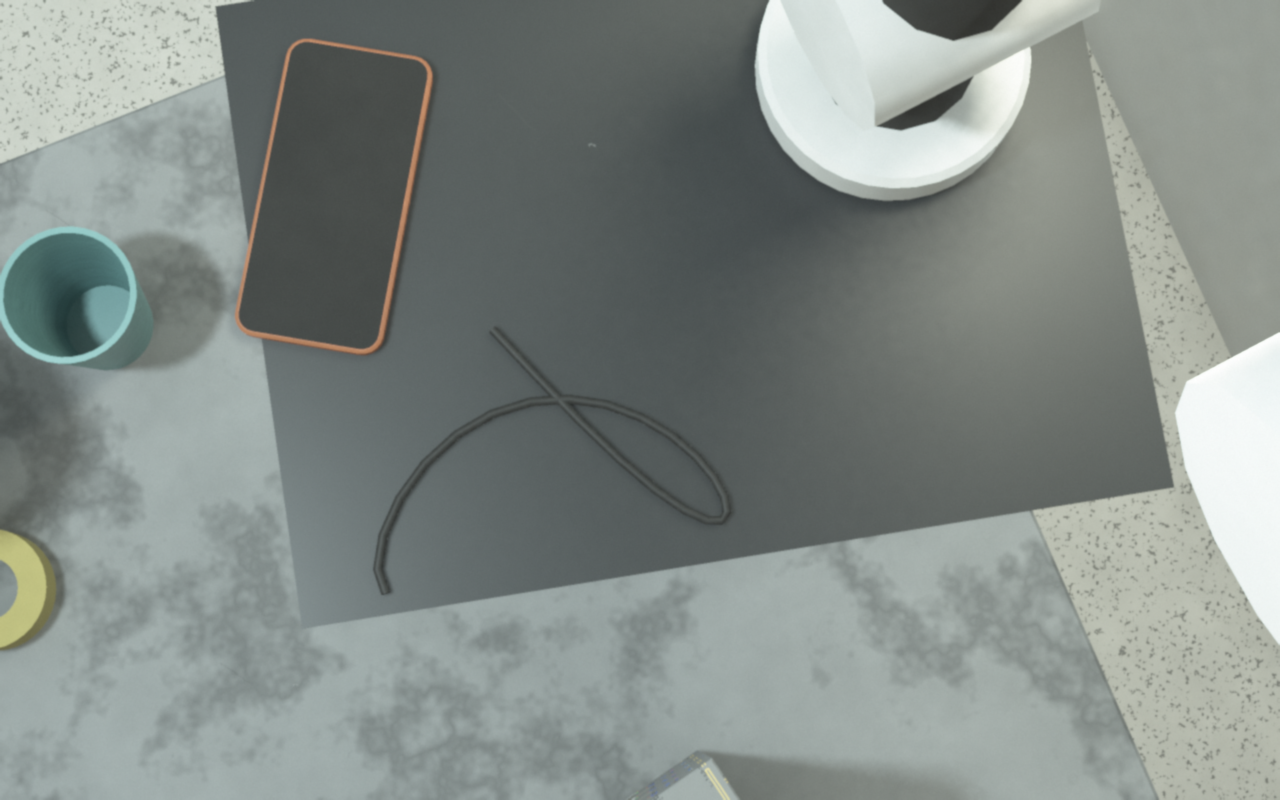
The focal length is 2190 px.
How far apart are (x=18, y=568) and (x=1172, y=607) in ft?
3.334

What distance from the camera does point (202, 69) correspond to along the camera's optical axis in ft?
6.025

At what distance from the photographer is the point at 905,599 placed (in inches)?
43.39

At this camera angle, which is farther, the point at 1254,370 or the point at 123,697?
the point at 123,697

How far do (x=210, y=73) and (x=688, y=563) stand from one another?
2.952 feet

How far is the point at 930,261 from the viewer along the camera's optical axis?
44.34 inches

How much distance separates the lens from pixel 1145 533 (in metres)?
1.785

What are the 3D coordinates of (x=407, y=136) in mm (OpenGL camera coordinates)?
(-119, 135, -1126)

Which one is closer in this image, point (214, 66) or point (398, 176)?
point (398, 176)

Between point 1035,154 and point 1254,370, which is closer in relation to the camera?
point 1254,370

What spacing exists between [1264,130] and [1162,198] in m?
0.271

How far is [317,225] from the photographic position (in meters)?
1.119

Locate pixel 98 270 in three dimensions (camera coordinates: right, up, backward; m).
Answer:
(-0.270, 0.065, -1.096)

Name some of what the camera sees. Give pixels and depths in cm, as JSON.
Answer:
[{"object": "phone", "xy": [334, 197], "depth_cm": 112.1}]

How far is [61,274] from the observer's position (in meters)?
1.085

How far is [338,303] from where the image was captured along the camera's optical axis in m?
1.113

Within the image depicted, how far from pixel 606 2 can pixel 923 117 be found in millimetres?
182

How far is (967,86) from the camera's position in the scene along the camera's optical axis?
3.542 feet
